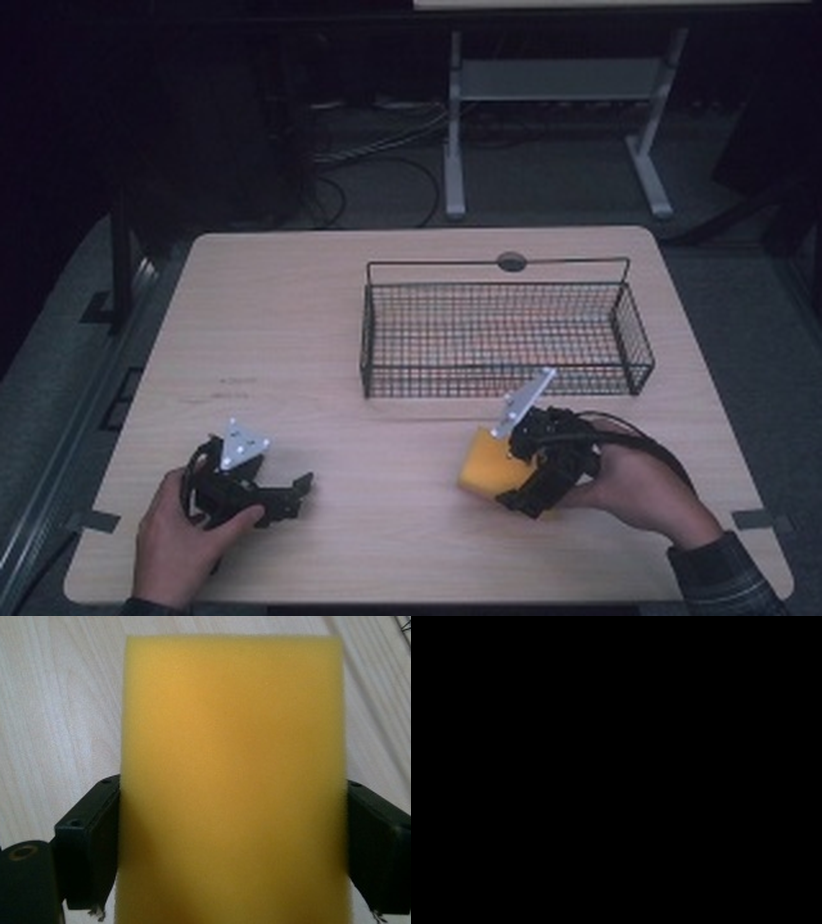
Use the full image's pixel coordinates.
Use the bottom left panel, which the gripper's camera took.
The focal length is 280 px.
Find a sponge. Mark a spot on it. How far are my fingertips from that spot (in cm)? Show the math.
Where the fingertips would meet: pixel (220, 786), depth ≈ 11.2 cm
Sponge: pixel (231, 775), depth ≈ 7.8 cm
Ahead = object depth − fingertip depth = 7.8 − 11.2 = -3.4 cm
Right of the fingertips ≈ 0.0 cm
Down from the fingertips ≈ -0.5 cm
Straight-line distance = √(ahead² + right² + down²) = √((-3.4)² + 0.0² + (-0.5)²) = 3.4 cm
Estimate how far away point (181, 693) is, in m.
0.08
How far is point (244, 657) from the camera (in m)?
0.08
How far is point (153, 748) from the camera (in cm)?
8.0
